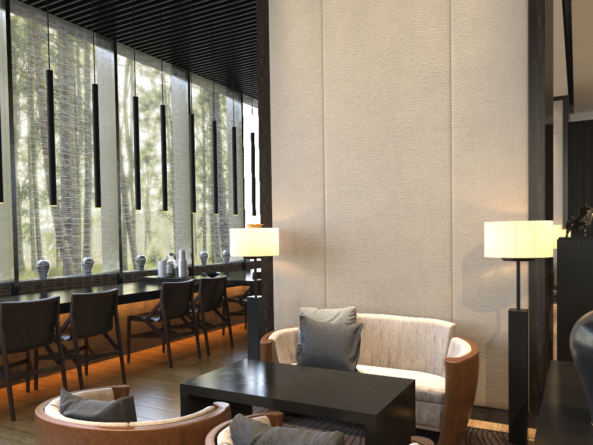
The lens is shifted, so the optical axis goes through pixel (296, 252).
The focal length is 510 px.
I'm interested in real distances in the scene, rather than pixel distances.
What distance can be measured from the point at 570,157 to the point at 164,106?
458 inches

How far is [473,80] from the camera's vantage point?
3.40 metres

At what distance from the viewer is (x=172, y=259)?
649cm

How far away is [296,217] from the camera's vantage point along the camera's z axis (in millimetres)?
4084

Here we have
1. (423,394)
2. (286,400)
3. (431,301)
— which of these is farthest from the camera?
(431,301)

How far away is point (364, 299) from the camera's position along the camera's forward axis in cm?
383

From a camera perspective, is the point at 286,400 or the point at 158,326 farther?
the point at 158,326

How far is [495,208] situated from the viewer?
3367 millimetres

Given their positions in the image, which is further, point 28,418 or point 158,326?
point 158,326

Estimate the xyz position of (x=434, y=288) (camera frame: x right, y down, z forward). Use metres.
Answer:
(0.96, 0.25, 3.58)

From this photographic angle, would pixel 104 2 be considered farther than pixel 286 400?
Yes

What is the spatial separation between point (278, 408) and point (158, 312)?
11.3ft

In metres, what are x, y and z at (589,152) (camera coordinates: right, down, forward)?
(7.65, -2.63, 13.40)

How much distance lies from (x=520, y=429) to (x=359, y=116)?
235cm

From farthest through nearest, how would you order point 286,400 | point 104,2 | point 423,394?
point 104,2 > point 423,394 > point 286,400

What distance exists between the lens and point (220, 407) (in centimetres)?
212

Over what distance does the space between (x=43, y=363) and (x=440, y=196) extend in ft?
12.4

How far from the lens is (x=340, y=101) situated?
3.87 m

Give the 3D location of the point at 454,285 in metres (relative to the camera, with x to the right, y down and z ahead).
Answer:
(1.08, 0.22, 3.51)

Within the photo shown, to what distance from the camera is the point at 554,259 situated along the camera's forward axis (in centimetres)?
1119

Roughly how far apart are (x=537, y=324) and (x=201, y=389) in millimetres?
2146

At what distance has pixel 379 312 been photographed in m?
3.78

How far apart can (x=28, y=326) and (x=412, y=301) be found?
2.81 meters
